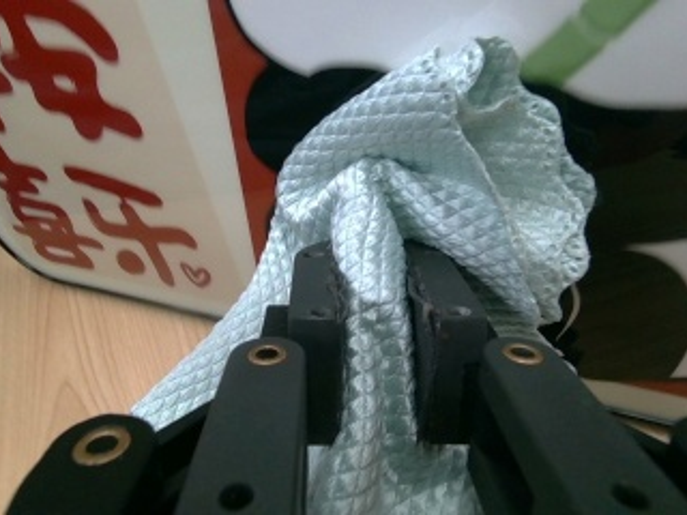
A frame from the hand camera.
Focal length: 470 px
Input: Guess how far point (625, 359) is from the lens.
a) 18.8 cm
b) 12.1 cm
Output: b)
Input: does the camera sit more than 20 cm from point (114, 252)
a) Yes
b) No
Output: b)
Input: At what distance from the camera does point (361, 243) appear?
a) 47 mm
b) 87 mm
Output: b)
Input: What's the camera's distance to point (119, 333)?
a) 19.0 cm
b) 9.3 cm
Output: a)
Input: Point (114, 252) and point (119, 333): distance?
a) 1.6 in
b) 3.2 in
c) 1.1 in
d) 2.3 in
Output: a)
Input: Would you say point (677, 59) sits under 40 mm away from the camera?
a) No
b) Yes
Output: a)
